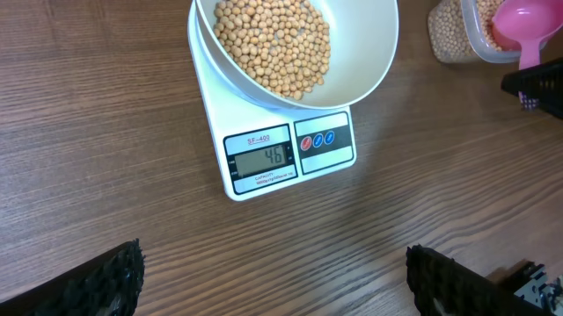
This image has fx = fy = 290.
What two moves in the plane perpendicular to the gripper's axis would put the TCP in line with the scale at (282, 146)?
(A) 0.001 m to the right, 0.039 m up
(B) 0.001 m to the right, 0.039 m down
(B)
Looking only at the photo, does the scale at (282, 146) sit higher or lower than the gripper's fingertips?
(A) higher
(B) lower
(A)
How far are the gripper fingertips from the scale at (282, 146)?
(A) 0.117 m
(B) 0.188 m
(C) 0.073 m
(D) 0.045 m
(B)
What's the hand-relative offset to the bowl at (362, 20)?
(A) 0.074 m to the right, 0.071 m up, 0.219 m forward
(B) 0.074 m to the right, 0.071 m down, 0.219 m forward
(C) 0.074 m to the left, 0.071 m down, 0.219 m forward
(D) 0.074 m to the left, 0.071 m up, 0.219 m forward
(A)
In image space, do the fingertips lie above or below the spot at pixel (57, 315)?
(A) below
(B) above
(B)
